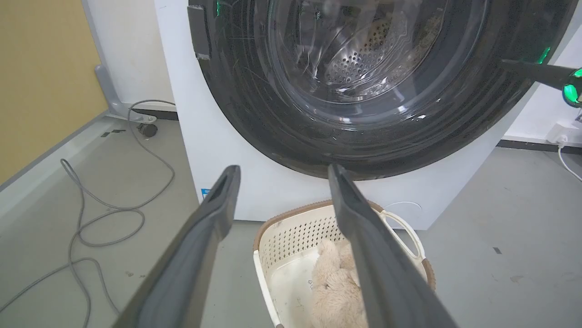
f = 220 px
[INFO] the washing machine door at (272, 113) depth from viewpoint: 0.378 m
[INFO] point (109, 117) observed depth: 0.956 m
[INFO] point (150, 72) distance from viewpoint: 0.916 m
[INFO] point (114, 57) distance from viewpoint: 0.877 m
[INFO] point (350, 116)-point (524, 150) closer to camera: point (350, 116)
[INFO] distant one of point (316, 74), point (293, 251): point (293, 251)
